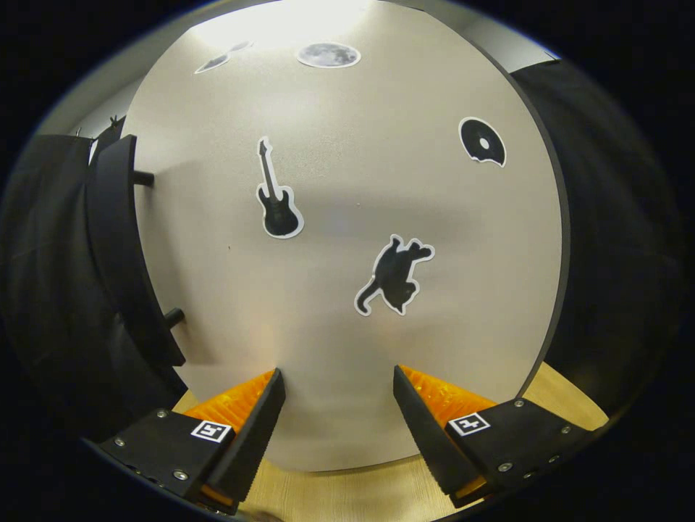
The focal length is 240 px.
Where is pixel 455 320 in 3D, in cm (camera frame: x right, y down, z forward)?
(8.3, 5.1, 15.9)

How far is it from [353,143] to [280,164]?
47 millimetres

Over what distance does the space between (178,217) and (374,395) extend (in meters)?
0.215

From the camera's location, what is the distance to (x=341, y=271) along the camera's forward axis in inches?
5.52

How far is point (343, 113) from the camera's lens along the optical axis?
0.396 feet

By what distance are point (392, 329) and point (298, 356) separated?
2.75 inches

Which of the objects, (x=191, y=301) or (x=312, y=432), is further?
(x=312, y=432)

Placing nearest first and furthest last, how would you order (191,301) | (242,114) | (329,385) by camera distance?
(242,114) < (191,301) < (329,385)

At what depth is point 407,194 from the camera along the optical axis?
136 mm

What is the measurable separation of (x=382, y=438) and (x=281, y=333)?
0.195 m

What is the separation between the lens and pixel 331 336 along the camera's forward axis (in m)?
0.148

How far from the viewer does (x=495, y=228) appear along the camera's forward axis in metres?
0.150

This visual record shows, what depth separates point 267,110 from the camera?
0.113m

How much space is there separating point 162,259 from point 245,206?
7.7 centimetres

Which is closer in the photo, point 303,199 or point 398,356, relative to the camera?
point 303,199

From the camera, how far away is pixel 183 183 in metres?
0.116

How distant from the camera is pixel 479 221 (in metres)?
0.147

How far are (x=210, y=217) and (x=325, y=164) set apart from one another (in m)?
0.079

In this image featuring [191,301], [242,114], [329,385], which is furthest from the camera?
[329,385]

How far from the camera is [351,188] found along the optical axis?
131 millimetres

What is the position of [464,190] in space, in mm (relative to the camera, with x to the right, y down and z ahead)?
(82, -56, 141)

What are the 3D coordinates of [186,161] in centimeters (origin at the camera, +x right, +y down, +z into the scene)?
(-10.5, -7.6, 11.3)

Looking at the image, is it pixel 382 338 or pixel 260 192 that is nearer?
pixel 260 192
